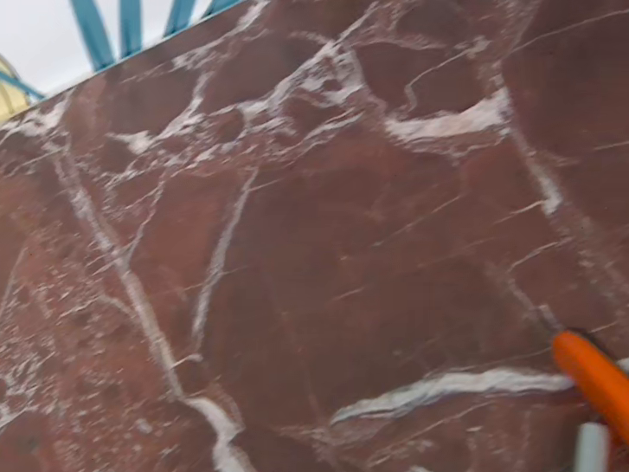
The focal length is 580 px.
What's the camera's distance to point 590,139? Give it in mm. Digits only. 357
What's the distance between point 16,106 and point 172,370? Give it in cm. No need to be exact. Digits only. 32
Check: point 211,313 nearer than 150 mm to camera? No
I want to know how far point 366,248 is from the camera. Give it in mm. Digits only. 337
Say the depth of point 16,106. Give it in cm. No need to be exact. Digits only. 48
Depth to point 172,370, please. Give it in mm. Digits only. 307
